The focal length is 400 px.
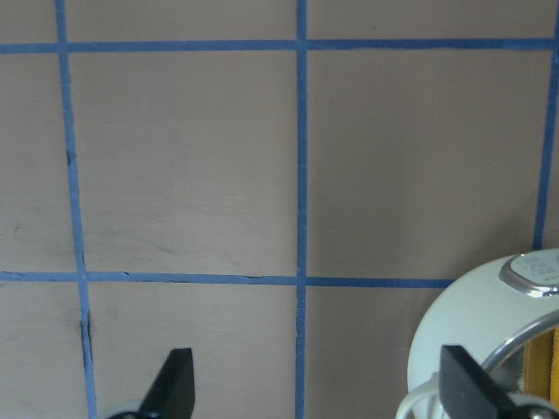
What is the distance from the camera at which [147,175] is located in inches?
16.50

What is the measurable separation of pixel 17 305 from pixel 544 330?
0.511 m

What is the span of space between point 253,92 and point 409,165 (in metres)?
0.171

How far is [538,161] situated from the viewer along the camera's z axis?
397 mm

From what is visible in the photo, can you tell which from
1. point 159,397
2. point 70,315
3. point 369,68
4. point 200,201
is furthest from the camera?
point 70,315

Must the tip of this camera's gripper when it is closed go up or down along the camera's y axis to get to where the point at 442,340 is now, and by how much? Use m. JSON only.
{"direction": "down", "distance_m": 0.054}

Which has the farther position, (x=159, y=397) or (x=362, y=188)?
(x=362, y=188)

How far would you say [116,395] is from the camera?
0.462m

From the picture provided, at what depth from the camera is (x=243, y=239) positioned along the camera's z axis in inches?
16.72

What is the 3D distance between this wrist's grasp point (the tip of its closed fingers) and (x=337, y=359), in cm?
30.3

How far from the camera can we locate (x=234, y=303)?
1.432 ft

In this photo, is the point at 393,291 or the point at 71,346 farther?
the point at 71,346

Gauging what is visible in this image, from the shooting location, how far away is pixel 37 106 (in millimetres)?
413

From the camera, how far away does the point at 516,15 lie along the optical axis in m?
0.377

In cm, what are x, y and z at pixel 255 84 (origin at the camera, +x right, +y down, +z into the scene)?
(-2.8, -12.3, 39.9)

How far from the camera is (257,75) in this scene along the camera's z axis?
0.397 metres

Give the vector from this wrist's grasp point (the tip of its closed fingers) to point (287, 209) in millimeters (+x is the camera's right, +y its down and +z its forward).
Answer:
(-7, -57, 257)

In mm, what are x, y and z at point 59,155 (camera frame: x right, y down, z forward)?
(-233, -55, 421)

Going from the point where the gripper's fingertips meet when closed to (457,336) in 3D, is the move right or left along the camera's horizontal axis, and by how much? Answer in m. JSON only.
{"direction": "right", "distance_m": 0.130}

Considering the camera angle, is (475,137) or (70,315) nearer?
(475,137)

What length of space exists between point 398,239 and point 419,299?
0.227 ft

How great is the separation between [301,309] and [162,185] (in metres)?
0.197

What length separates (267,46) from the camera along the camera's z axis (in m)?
0.393

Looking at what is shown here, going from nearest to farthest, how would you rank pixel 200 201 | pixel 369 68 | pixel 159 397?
pixel 159 397
pixel 369 68
pixel 200 201

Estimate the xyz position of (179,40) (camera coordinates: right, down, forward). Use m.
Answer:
(-0.102, -0.165, 0.396)

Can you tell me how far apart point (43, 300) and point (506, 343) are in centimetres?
45.5

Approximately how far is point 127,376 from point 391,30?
1.518 ft
